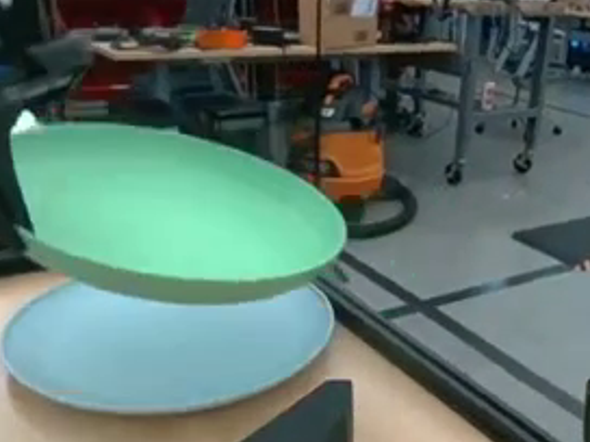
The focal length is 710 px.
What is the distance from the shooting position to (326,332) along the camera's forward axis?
0.567 meters

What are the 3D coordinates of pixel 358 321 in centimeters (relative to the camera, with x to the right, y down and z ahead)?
(5.6, 8.7, 59.9)

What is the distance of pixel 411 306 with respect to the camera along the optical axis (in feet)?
8.097

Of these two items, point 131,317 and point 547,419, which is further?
point 547,419

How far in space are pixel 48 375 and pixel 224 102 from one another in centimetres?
274.5

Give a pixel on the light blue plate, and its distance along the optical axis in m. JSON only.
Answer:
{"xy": [168, 352], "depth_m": 0.572}

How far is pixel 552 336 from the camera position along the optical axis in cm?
226.5

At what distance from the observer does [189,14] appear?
3.667m

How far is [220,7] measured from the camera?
364.9 centimetres

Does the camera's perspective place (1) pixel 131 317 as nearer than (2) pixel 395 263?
Yes

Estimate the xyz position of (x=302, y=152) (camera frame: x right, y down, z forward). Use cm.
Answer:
(4.9, -30.6, 330.0)

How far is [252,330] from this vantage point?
597 mm

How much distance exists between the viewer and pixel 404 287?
261.7 cm

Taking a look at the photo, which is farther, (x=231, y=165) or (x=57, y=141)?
(x=231, y=165)

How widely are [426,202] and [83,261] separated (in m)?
3.232

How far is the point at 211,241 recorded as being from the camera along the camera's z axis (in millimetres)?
528

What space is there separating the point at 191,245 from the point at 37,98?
0.136m

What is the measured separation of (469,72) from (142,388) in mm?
3328
